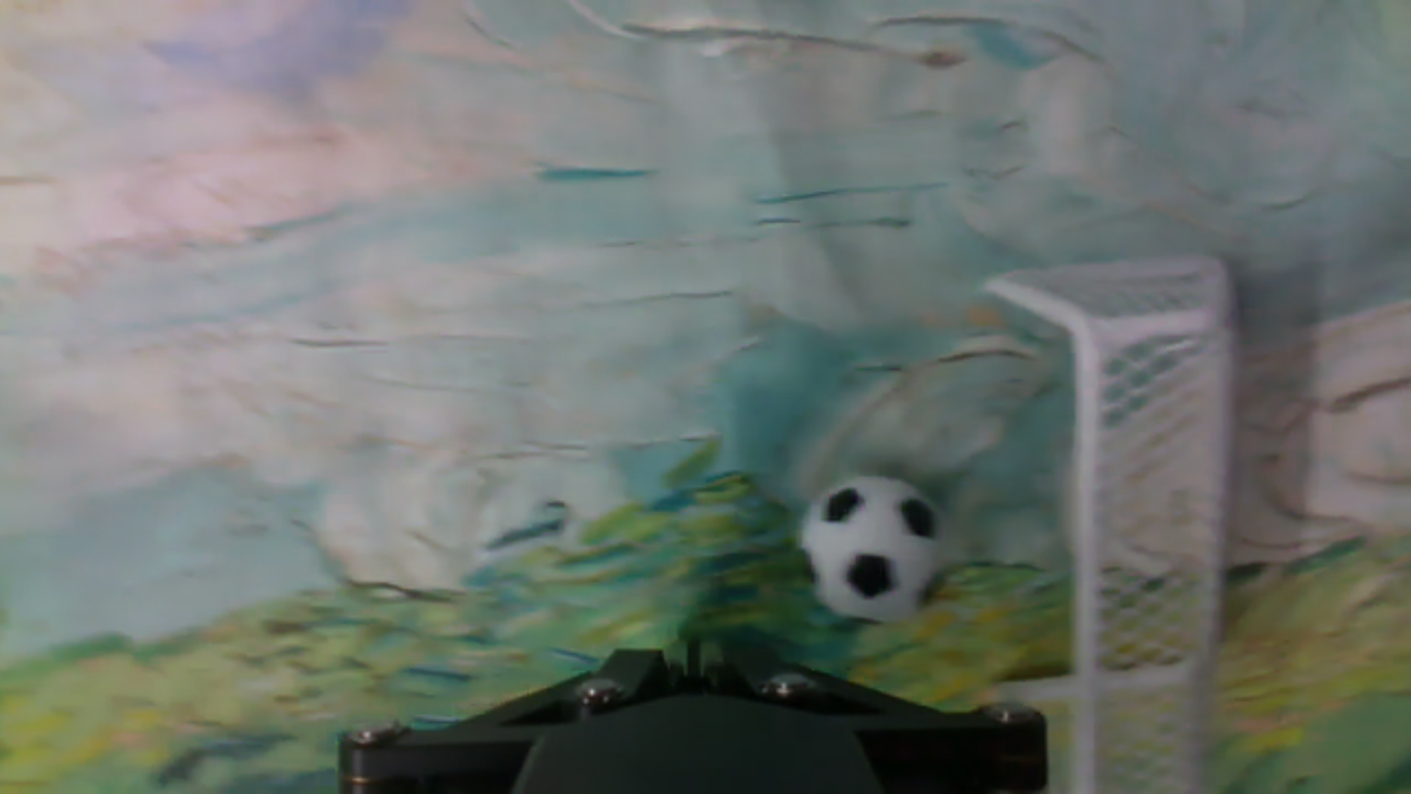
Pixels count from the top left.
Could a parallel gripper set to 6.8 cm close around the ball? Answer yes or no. Yes
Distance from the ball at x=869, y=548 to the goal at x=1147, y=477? 8.1 cm
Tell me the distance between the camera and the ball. 22.2 cm
